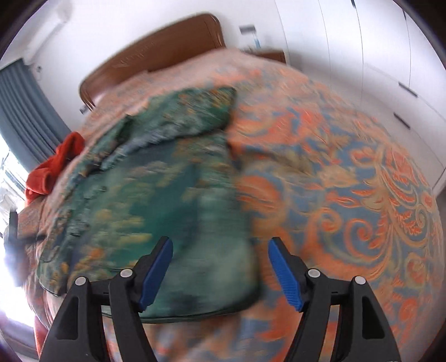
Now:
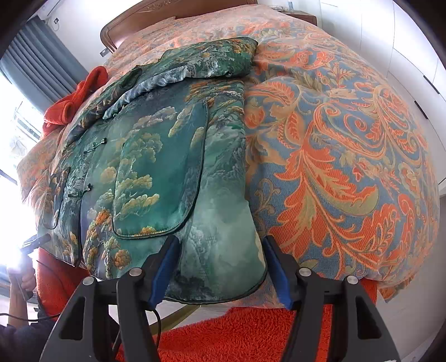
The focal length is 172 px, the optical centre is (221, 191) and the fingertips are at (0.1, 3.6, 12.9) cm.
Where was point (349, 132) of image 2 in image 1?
[351, 254]
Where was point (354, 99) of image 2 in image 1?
[355, 185]
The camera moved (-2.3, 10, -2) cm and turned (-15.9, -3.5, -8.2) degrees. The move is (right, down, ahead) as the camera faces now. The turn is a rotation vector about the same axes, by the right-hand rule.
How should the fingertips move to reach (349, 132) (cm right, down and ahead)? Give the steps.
Same point in image 1: (351, 254)
Lens distortion: too large to triangulate
Depth ≈ 13.7 cm
Right of the camera ≈ 13.8 cm
Down from the camera ≈ -6.3 cm
From the fingertips = (right, down, depth) - fingertips = (13.8, -6.3, 13.7) - (0.1, 3.6, 12.9) = (13.7, -9.9, 0.8) cm
Would closing now pinch that exact spot? no
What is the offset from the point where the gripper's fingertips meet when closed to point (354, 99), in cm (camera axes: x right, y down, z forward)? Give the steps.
Same point in image 1: (355, 185)
Lens distortion: too large to triangulate
Depth ≈ 15.2 cm
Right of the camera ≈ 18.0 cm
Down from the camera ≈ -12.4 cm
From the fingertips = (right, down, depth) - fingertips = (18.0, -12.4, 15.2) - (0.1, 3.6, 12.9) = (17.9, -16.0, 2.3) cm
Would closing now pinch that exact spot? no
